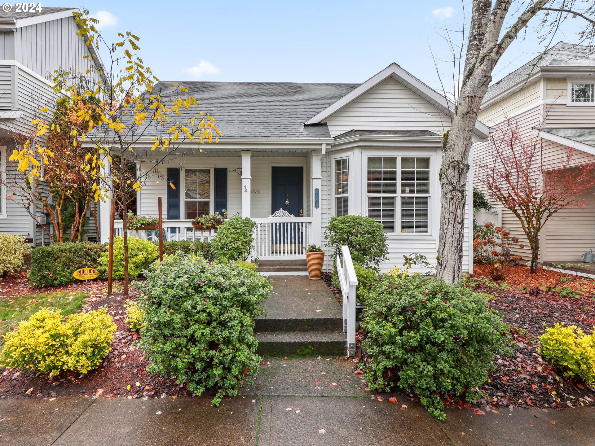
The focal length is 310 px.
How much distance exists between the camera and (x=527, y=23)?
12.9 ft

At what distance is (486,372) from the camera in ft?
9.09

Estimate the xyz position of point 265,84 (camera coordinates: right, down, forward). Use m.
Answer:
(-1.10, -4.73, 10.59)

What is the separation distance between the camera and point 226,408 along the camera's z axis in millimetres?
2721

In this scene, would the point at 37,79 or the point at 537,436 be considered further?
the point at 37,79

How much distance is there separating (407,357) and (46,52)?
13089 mm

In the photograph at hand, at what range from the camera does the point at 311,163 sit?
7766 mm

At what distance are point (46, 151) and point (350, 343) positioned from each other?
4.48 meters

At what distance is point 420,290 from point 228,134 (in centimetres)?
567

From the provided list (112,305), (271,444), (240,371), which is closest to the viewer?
(271,444)

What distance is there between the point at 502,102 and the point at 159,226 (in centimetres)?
1212

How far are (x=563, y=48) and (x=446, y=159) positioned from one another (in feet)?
33.8

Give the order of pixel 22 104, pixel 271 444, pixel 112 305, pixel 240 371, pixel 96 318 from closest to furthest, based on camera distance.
pixel 271 444 → pixel 240 371 → pixel 96 318 → pixel 112 305 → pixel 22 104

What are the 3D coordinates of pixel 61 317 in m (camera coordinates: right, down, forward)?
(-2.53, 1.01, 3.34)

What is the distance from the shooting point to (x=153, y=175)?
8.65 m

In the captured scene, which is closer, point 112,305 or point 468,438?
point 468,438

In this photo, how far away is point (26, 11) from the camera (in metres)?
10.2

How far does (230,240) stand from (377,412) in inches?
156

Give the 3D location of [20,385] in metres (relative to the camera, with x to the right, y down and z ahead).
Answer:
(-2.71, 1.59, 3.05)

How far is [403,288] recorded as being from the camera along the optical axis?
3074mm

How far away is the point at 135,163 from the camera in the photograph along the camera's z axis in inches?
373

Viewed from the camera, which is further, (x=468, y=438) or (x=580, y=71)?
(x=580, y=71)

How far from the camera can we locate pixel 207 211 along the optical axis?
8828mm
